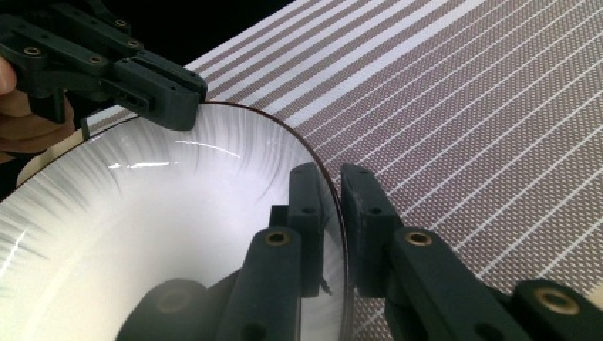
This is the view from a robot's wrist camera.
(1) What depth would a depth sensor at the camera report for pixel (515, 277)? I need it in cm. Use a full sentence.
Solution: Pixel (515, 277) appears at a camera distance of 11.8cm.
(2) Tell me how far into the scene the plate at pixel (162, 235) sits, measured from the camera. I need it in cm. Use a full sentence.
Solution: Along the camera's viewing axis, the plate at pixel (162, 235) is 16.9cm out.
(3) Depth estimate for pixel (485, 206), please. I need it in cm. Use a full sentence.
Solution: Pixel (485, 206) appears at a camera distance of 13.8cm.
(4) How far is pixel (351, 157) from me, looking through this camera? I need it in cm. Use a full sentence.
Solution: Relative to the camera, pixel (351, 157) sits at a depth of 17.4cm.
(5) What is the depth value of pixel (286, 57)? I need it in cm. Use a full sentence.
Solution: The depth of pixel (286, 57) is 25.3cm.
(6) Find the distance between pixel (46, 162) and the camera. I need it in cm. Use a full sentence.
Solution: The scene depth at pixel (46, 162) is 25.3cm.
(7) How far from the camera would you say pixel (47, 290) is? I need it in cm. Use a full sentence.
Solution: The camera is separated from pixel (47, 290) by 16.2cm.
